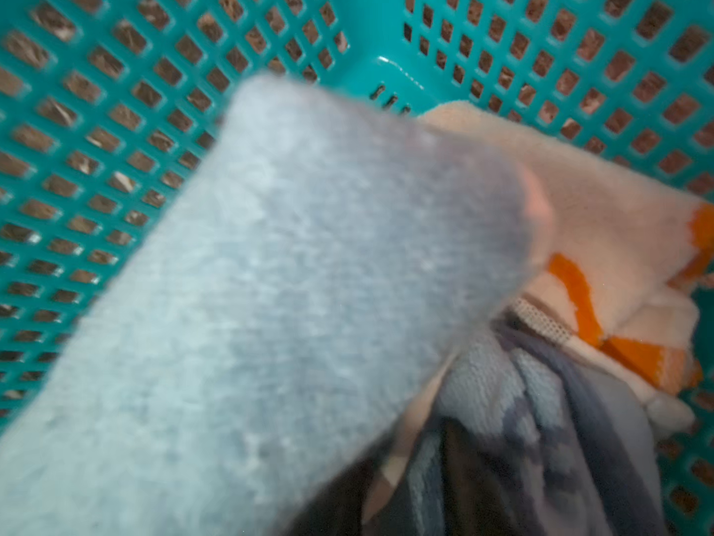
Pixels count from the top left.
If the gripper moves 0.8 inches in the direction it points, is it still short of the teal basket near column 651, row 49, or not? Reply YES or NO.
Answer:
YES
In the wrist cam view, is the teal basket near column 651, row 49 up or down from where the gripper points, and by how much? Say it as you would aloud.
Answer:
up: four inches
Must the end effector translate rightward to align with the teal basket near column 651, row 49? Reply YES or NO.
Answer:
YES
